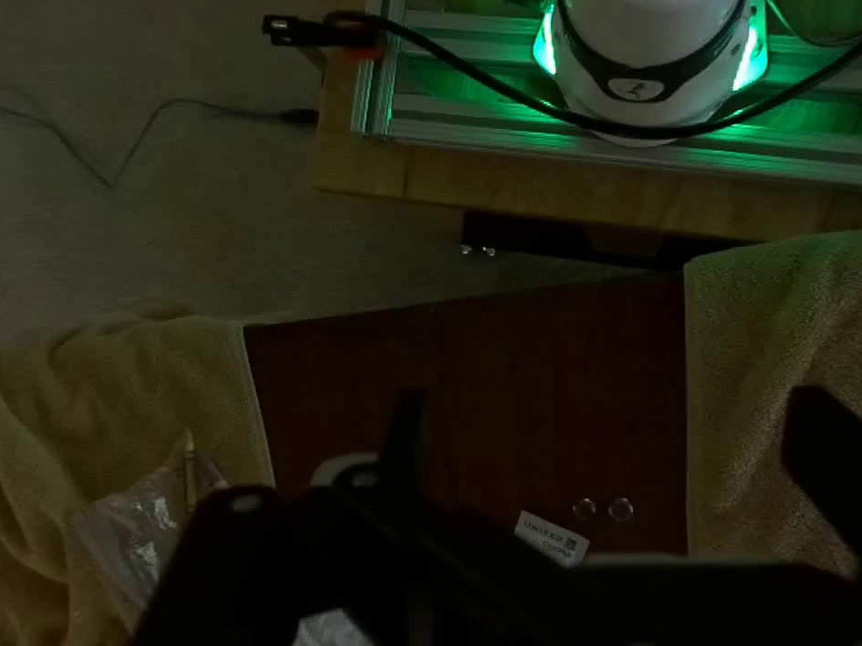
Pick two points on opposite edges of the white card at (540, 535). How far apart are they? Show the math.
Physical size ≈ 6.5 cm
Edge pixels: (515, 524), (584, 555)
Apparent size = √((584 - 515)² + (555 - 524)²) = 76 px
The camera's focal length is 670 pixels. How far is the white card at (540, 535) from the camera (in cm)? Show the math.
Distance from the camera = focal length × physical size / apparent size = 670 × 6.5 / 76 = 57.3 cm
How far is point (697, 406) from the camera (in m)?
0.550
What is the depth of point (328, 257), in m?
1.463
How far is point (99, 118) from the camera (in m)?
1.581
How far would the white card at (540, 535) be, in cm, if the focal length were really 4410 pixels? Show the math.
Distance from the camera = focal length × physical size / apparent size = 4410 × 6.5 / 76 = 377.2 cm
